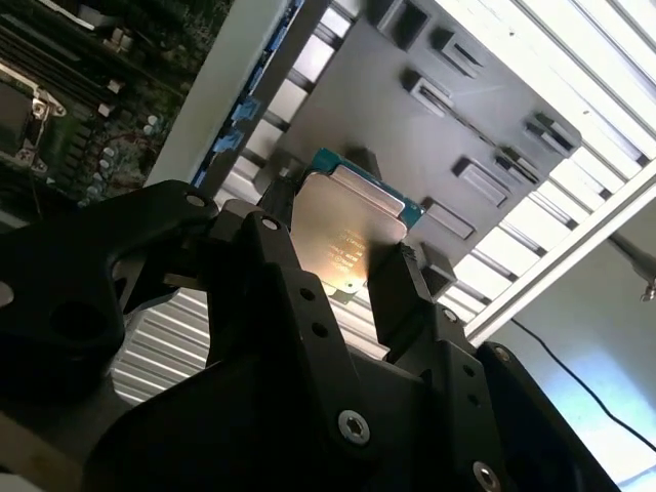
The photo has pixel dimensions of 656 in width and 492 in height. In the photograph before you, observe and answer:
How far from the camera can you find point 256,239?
0.332 ft

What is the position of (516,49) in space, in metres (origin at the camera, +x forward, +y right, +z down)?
(0.324, 0.153, -0.158)

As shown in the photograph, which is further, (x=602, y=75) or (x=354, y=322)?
(x=354, y=322)

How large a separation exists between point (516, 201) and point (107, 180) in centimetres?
37.1

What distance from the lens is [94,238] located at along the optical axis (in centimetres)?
7.8

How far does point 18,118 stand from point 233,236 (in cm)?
32.1

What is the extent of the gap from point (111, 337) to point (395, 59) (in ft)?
1.028

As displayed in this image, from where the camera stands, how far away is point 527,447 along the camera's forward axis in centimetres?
9.3

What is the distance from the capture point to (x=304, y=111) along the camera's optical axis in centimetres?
33.8

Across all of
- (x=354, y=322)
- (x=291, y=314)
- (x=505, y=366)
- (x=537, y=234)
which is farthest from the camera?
(x=354, y=322)

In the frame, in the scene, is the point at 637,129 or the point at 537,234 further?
the point at 537,234

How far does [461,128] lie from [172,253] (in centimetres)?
30.8

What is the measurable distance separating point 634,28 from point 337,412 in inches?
15.83

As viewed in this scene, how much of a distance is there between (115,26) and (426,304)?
24.7 cm

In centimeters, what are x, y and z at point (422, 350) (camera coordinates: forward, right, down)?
(10.6, 2.5, 2.7)

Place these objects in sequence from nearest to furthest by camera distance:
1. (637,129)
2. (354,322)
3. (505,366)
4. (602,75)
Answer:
(505,366), (602,75), (637,129), (354,322)

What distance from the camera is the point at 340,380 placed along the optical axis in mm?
69

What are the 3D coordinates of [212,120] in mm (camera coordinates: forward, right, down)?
(176, -50, -55)

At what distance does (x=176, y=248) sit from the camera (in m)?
0.100

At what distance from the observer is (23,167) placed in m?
0.342

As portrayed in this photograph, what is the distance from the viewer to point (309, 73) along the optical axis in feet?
1.073

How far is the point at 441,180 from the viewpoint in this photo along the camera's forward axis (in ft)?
1.214

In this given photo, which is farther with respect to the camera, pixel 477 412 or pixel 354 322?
pixel 354 322
